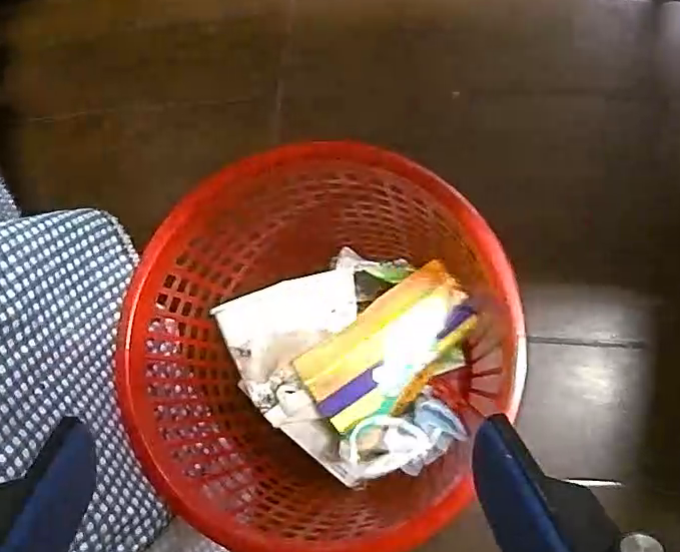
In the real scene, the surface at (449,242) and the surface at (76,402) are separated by 7.9 inches, point to point.
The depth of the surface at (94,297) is 12.3 inches.
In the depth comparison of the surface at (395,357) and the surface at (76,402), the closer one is the surface at (76,402).
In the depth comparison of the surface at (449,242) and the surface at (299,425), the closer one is the surface at (449,242).
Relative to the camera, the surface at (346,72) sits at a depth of 20.2 inches.
